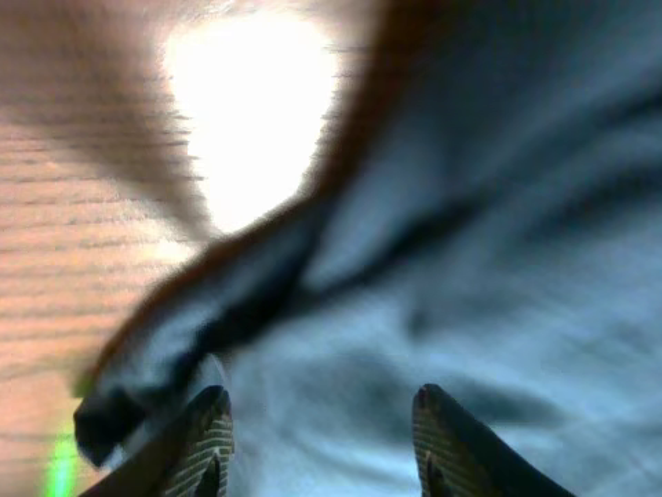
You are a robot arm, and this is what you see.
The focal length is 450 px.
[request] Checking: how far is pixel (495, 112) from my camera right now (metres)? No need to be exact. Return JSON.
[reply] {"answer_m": 0.09}
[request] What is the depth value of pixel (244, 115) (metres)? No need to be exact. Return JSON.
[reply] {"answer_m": 0.08}
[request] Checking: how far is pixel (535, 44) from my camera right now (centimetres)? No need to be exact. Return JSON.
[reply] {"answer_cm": 8}
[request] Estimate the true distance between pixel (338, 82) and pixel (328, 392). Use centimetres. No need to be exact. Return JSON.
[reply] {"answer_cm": 11}
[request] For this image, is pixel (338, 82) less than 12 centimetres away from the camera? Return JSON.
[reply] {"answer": true}
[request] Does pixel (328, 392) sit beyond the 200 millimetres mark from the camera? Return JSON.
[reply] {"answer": false}
